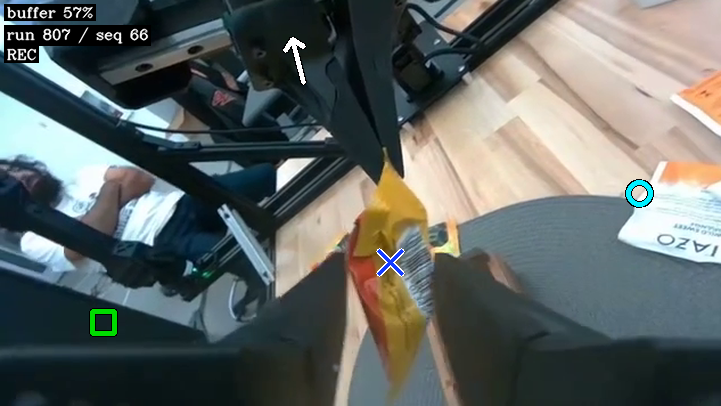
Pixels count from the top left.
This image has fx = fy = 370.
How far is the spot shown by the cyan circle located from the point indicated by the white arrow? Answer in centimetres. 30.5 centimeters
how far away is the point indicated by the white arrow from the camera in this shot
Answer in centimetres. 13.0 centimeters
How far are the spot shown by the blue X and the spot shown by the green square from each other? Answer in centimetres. 213.5 centimeters
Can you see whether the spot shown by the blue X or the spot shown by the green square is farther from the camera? The spot shown by the green square
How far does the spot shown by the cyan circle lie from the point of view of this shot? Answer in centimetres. 29.7 centimeters
